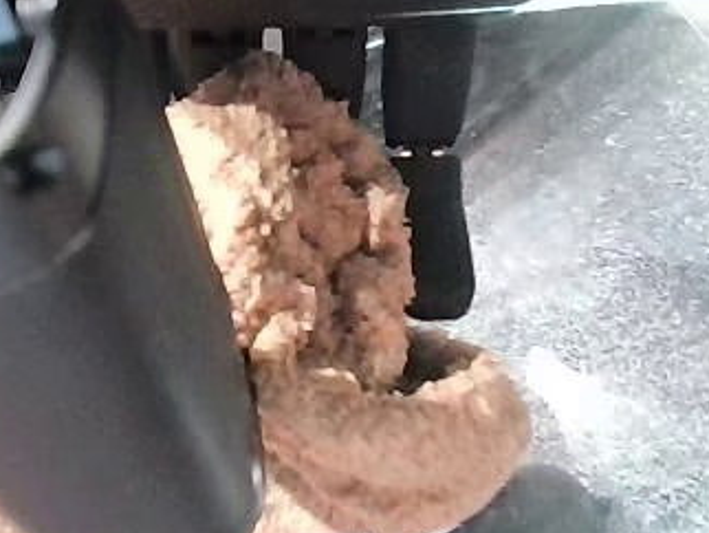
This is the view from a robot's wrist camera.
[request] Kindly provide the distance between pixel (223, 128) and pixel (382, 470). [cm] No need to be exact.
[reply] 5
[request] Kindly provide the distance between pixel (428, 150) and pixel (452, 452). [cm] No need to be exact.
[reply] 6
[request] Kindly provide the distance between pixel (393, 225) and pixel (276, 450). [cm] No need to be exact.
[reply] 3
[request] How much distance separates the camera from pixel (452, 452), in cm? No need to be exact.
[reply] 9
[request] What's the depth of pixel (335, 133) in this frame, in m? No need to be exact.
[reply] 0.09
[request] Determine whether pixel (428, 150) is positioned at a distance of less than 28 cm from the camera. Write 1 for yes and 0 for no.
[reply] 1
